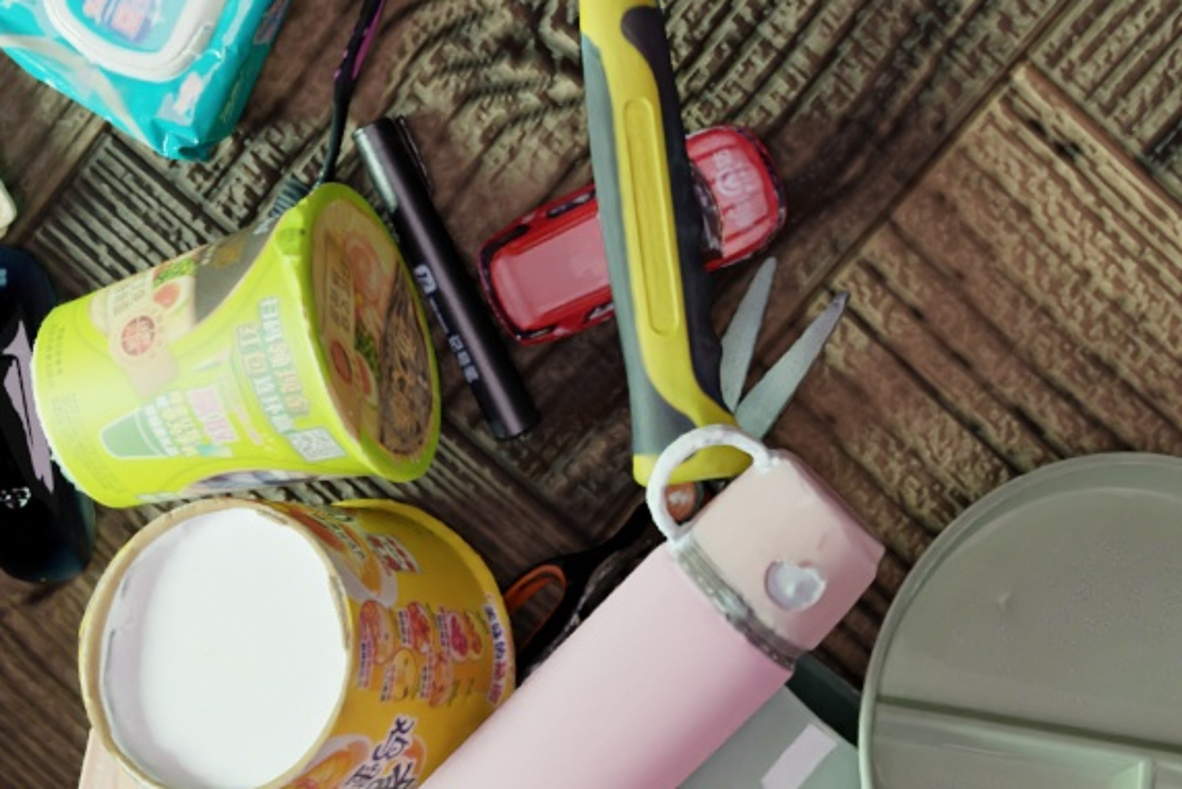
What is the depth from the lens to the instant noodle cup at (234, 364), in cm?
70.9
